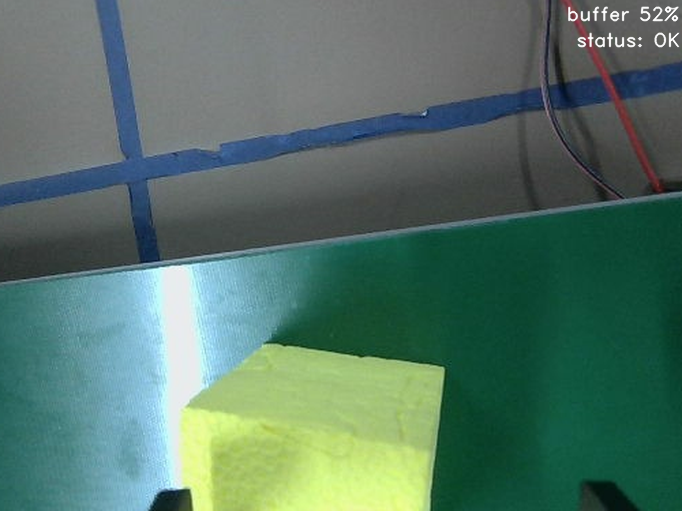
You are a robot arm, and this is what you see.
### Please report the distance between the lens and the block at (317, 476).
roughly 0.151 metres

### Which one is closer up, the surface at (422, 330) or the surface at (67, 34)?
the surface at (422, 330)

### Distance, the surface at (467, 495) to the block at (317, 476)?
roughly 0.065 metres

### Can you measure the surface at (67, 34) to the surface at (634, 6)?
roughly 0.238 metres

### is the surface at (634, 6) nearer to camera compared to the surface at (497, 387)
no

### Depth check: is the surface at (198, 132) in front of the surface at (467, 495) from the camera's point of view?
no

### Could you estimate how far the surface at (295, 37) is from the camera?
roughly 0.265 metres

